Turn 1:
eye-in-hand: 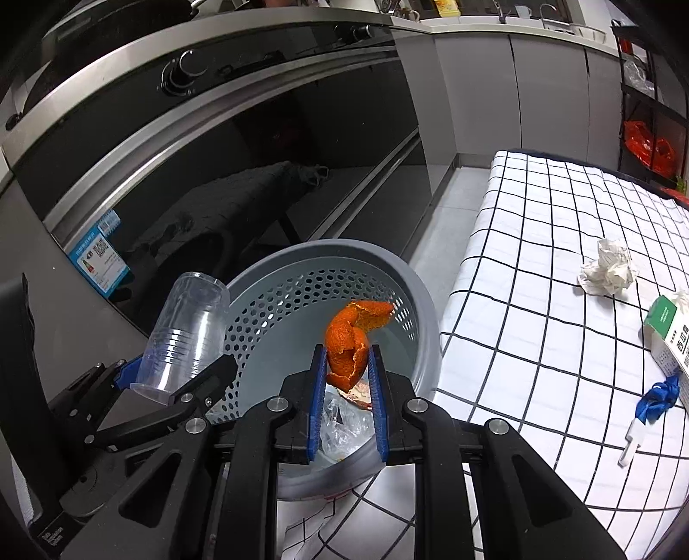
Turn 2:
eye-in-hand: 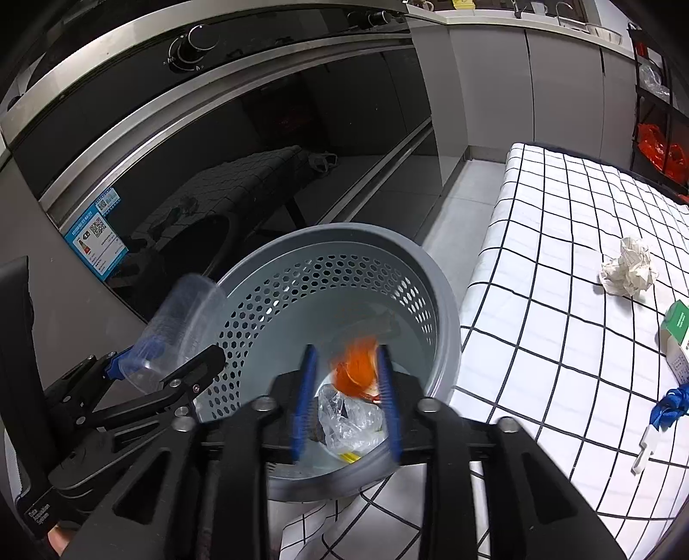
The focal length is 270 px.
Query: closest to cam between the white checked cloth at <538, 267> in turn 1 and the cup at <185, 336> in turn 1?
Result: the cup
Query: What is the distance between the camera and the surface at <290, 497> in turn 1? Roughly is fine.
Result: 14 centimeters
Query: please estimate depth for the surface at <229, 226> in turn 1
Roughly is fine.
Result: 32 centimeters
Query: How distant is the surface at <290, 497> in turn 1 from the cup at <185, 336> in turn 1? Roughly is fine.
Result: 13 centimeters
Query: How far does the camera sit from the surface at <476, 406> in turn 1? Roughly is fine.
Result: 16 centimeters
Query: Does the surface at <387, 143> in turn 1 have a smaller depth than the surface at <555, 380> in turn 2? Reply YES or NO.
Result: NO
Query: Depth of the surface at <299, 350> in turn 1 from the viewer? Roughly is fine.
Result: 39 centimeters
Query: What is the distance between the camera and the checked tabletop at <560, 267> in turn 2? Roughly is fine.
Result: 19 centimeters
